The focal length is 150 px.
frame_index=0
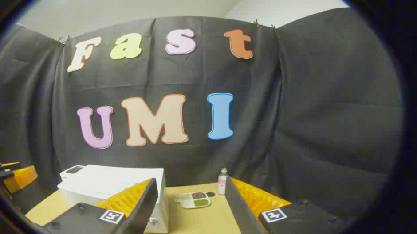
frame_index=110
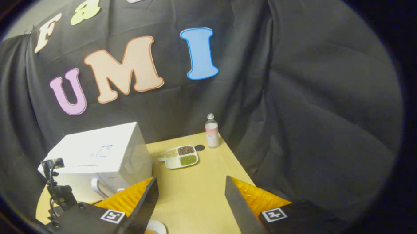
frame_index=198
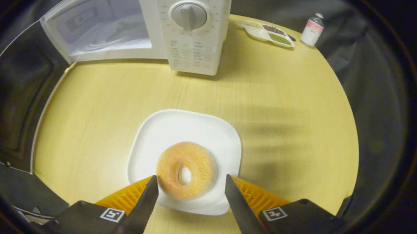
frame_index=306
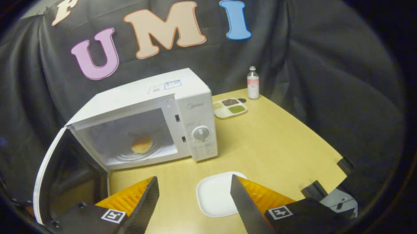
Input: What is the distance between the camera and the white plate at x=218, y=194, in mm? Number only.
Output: 324
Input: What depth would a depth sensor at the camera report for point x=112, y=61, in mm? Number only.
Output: 544
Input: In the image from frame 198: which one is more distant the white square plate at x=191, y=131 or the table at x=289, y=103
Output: table
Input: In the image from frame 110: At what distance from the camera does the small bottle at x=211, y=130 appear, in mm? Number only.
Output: 645
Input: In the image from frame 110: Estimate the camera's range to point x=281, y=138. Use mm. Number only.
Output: 789
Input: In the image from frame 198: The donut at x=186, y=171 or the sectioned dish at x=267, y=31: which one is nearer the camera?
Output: donut
